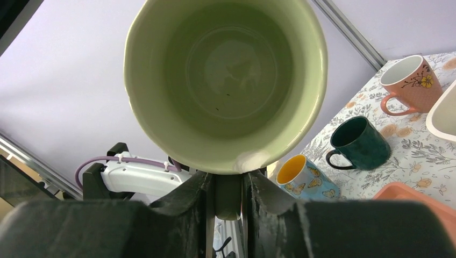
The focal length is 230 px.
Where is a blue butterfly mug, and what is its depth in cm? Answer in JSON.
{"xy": [301, 179], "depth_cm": 47.9}
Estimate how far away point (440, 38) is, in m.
0.544
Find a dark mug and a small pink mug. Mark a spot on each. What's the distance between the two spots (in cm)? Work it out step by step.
Dark mug: pixel (358, 142), depth ~ 45.8 cm
Small pink mug: pixel (409, 80), depth ~ 43.4 cm
Difference across the image ~ 14.4 cm
Depth difference = 45.8 - 43.4 = 2.4 cm
Total distance = sqrt(difference across the image**2 + depth difference**2) = sqrt(14.4**2 + 2.4**2) = 14.6 cm
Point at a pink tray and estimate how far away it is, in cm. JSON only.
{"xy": [396, 191], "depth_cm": 37.8}
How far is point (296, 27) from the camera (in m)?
0.114
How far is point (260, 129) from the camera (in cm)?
14.6
